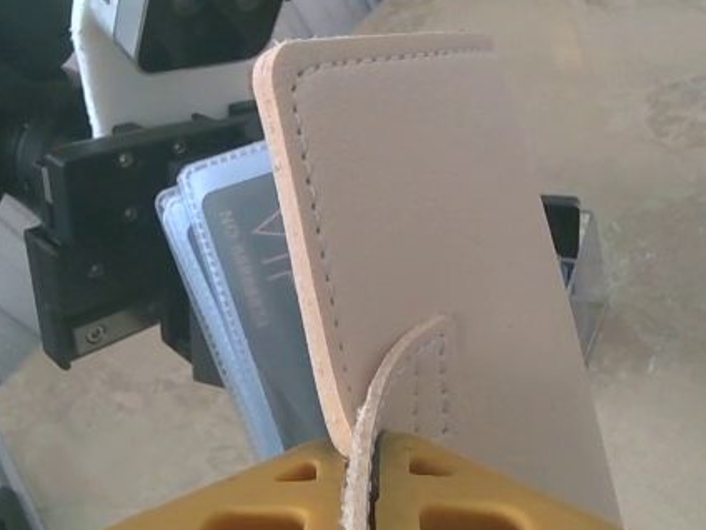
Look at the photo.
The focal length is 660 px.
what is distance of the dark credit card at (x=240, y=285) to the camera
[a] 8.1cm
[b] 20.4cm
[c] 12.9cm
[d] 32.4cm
c
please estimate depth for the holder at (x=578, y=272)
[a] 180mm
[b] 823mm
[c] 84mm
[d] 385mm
d
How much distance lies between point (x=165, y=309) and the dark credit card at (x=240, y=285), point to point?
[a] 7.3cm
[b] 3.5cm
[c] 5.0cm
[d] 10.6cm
a
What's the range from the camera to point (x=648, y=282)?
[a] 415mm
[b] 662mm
a
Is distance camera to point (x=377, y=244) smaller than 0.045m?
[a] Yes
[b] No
b
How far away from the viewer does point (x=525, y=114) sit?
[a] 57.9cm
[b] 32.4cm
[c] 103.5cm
a
